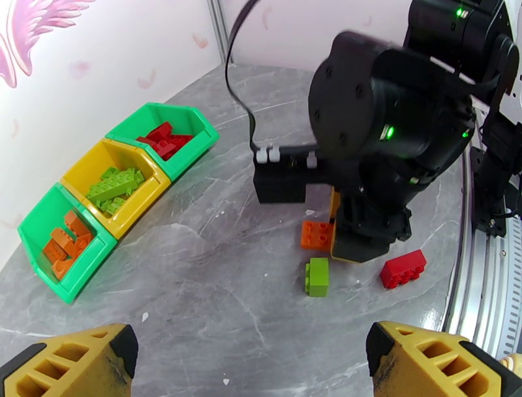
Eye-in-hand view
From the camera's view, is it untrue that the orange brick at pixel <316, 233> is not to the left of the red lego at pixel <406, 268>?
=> yes
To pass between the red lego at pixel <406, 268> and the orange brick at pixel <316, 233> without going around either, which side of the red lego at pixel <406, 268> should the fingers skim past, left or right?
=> left
